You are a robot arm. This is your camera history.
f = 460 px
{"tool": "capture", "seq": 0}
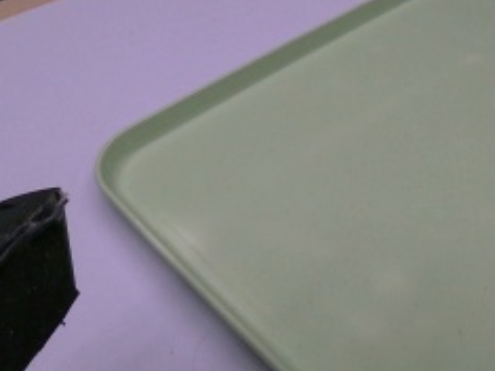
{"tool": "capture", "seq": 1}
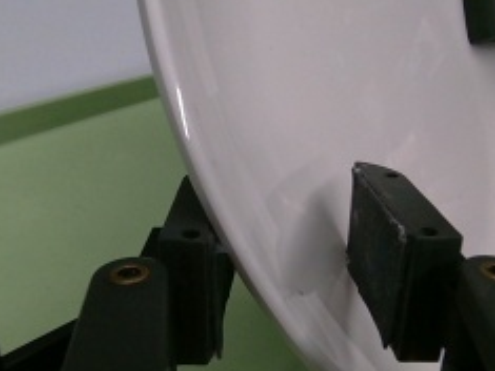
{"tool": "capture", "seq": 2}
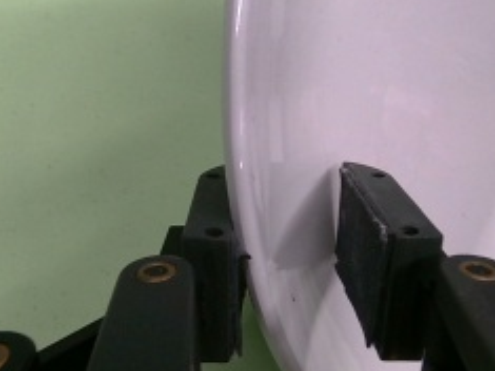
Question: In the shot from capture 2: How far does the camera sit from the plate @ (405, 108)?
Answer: Its depth is about 0.140 metres.

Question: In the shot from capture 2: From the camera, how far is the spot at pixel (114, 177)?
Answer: 0.148 metres, roughly.

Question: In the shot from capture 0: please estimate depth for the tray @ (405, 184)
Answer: About 0.218 metres from the camera.

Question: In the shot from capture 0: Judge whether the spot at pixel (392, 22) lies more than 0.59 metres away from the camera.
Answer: no

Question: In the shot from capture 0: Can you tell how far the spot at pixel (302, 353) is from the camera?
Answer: The spot at pixel (302, 353) sits about 0.163 metres away.

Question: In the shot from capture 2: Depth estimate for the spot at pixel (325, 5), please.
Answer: About 0.102 metres from the camera.

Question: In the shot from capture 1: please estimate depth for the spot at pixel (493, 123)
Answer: The spot at pixel (493, 123) sits about 0.199 metres away.

